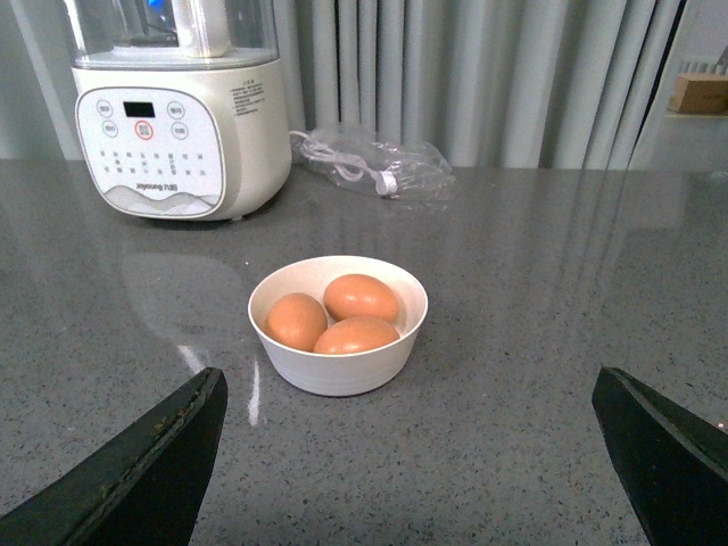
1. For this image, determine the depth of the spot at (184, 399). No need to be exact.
9 centimeters
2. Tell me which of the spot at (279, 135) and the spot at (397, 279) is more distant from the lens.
the spot at (279, 135)
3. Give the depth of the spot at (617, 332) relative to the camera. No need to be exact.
35 centimeters
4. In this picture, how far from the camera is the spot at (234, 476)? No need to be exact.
24 centimeters
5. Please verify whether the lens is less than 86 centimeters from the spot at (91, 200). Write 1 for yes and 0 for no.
1
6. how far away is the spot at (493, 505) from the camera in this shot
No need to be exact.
23 centimeters
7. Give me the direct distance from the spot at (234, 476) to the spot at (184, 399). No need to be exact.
18 centimeters
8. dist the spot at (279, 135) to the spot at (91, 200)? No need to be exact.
27 centimeters
